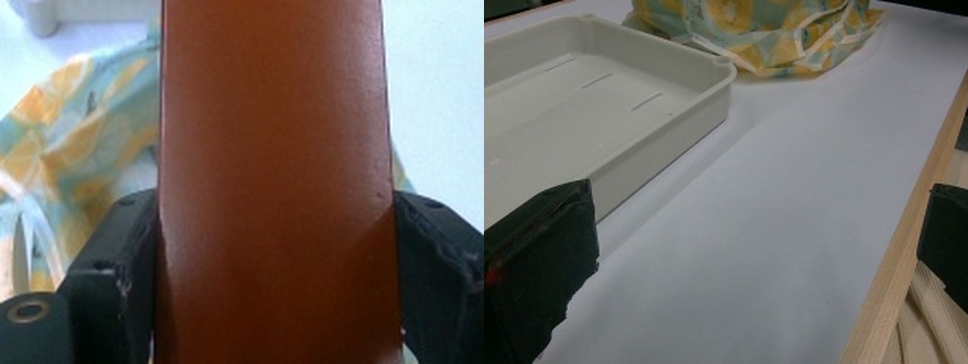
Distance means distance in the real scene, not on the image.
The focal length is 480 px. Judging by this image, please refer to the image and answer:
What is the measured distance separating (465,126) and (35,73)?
0.295 metres

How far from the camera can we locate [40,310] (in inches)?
2.47

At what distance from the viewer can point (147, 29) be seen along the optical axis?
0.298 meters

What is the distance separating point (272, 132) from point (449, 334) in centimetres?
4.3

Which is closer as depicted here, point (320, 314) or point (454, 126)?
point (320, 314)

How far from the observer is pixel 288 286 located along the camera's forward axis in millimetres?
80

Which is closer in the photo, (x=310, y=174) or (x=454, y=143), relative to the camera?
(x=310, y=174)

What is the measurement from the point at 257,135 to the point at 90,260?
0.036 meters

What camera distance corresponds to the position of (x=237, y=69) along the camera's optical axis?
8.7cm

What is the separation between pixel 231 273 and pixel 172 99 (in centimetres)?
3.2

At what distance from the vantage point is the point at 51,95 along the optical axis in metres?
0.252

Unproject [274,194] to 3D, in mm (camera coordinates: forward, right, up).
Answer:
(83, 6, -2)

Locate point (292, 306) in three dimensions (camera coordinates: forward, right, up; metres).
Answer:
(0.079, 0.008, -0.021)

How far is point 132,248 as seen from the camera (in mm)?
71

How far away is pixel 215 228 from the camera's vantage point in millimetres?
81

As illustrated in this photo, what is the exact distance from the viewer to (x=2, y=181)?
0.762 feet

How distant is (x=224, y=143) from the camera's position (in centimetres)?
8.4

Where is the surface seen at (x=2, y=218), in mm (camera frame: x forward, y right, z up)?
(241, -124, -19)

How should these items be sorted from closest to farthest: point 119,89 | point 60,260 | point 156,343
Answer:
point 156,343 < point 119,89 < point 60,260

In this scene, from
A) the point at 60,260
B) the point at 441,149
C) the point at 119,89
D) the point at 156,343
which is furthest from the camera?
the point at 441,149

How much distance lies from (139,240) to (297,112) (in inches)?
1.40

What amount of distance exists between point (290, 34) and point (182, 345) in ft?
0.192
